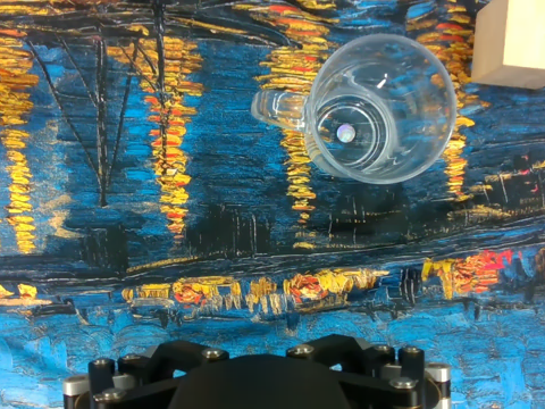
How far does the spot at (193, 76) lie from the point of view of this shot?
17.5 inches.
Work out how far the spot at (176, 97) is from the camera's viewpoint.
17.5 inches.
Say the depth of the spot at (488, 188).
17.9 inches.
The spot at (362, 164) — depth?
17.7 inches.
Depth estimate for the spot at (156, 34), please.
17.3 inches.
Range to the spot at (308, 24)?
17.5 inches.
